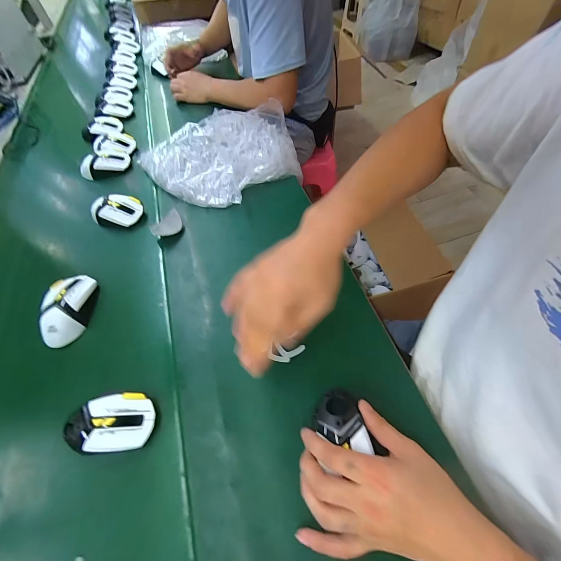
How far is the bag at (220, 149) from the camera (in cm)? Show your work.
Endpoints: (142, 168), (285, 121)
True size ≈ 34.6 cm
Size in the image = √((285 − 142)² + (168 − 121)²) = 151 px
Focal length ≈ 270 px
Distance = focal length × true size ÷ size in the image = 270 × 34.6 ÷ 151 = 61.9 cm
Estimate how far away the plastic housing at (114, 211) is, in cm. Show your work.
Endpoints: (91, 206), (143, 214)
True size ≈ 10.9 cm
Size in the image = √((143 − 91)² + (214 − 206)²) = 53 px
Distance = focal length × true size ÷ size in the image = 270 × 10.9 ÷ 53 = 55.5 cm
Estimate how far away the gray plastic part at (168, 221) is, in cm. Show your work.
Endpoints: (154, 236), (179, 215)
True size ≈ 6.5 cm
Size in the image = √((179 − 154)² + (236 − 215)²) = 33 px
Distance = focal length × true size ÷ size in the image = 270 × 6.5 ÷ 33 = 53.2 cm
